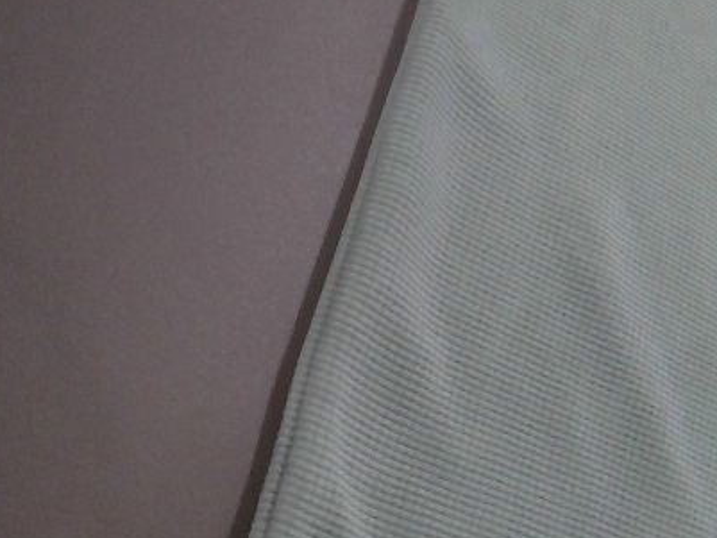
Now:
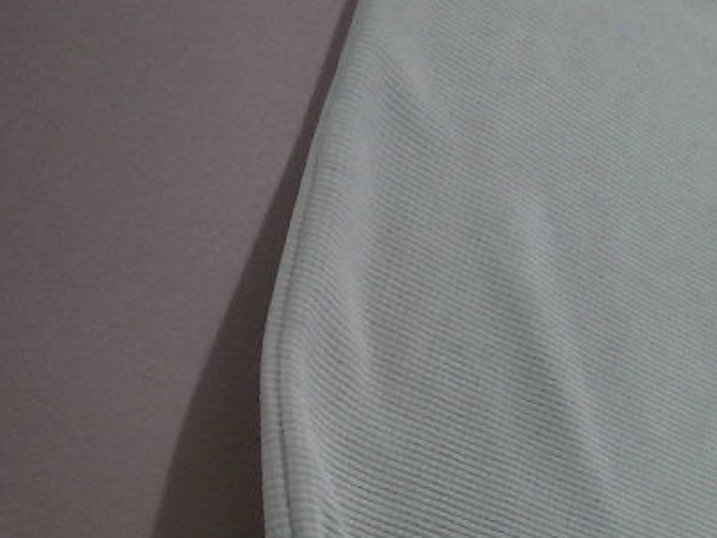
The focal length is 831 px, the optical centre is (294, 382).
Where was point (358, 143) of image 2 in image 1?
[428, 131]
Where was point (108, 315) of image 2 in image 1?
[167, 313]
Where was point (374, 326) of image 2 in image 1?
[448, 326]
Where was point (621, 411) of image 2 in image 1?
[710, 419]
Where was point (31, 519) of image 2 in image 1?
[86, 534]
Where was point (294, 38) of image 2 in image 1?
[359, 20]
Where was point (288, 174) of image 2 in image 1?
[355, 163]
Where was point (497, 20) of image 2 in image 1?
[571, 2]
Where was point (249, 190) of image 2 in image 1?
[314, 180]
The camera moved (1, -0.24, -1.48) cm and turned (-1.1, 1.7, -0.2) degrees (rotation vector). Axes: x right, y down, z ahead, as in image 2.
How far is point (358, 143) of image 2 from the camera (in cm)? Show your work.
In image 1: (428, 131)
Lens distortion: small
With the camera's turn undone = (428, 131) rotated by (1.1, -1.7, 0.2) degrees = (404, 115)
Parallax in x = 404 - 358 = 46 px
Pixels from centre = 404 - 294 = 110 px
Depth = (focal length · move right - pixels from centre · move ahead) / parallax = (831 · 1 - 110 · (-1.48)) / 46 = (831 - (-162.8)) / 46 = 993.8 / 46 = 21.6 cm
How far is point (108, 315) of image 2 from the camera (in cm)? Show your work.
In image 1: (167, 313)
Lens distortion: small
With the camera's turn undone = (167, 313) rotated by (1.1, -1.7, 0.2) degrees = (142, 296)
Parallax in x = 142 - 108 = 34 px
Pixels from centre = 142 - 294 = -152 px
Depth = (focal length · move right - pixels from centre · move ahead) / parallax = (831 · 1 - (-152) · (-1.48)) / 34 = (831 - 224.96) / 34 = 606.04 / 34 = 17.8 cm
